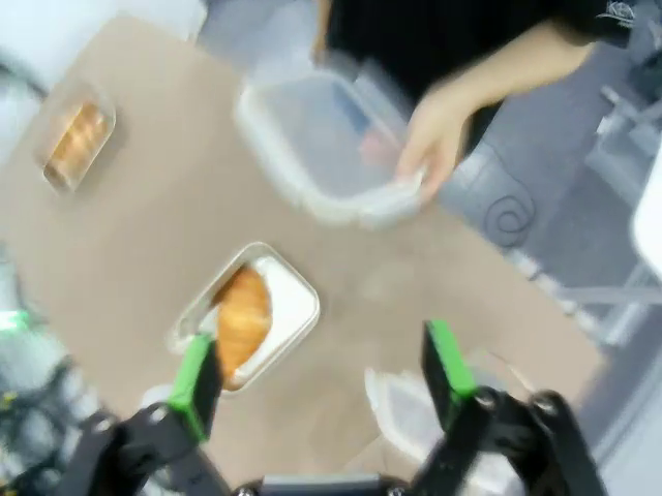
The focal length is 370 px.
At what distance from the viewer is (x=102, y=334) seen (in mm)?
540

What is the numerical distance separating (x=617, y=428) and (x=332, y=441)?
1.509 metres

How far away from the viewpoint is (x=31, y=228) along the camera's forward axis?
584 millimetres

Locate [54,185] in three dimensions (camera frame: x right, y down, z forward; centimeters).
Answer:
(-50.9, -13.0, 55.0)

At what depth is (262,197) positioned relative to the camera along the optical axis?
0.527 m

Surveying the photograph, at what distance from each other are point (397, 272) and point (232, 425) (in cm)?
32.5

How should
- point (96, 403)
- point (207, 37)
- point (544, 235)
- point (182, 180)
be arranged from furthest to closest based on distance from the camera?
point (207, 37) > point (544, 235) > point (96, 403) > point (182, 180)

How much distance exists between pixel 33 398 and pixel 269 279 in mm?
760

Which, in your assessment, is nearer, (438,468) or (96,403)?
(438,468)

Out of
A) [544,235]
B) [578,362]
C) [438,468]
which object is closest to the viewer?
[438,468]

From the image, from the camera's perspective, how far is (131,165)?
1.846 feet

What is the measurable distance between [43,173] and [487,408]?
755 millimetres

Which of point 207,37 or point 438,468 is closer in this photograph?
point 438,468

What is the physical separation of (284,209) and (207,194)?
0.125 meters

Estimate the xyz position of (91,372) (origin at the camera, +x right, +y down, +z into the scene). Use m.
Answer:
(-0.415, 0.201, 0.536)

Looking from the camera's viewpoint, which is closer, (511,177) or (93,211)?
(93,211)

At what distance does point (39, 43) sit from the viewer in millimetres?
854

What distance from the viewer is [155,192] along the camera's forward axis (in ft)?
1.807

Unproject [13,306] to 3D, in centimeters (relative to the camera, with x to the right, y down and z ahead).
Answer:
(-79.6, 12.6, 69.5)

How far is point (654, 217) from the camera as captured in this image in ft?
1.486

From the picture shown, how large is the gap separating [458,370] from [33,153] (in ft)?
2.899

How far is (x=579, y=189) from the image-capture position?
1299mm

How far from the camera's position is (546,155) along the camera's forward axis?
4.353 feet
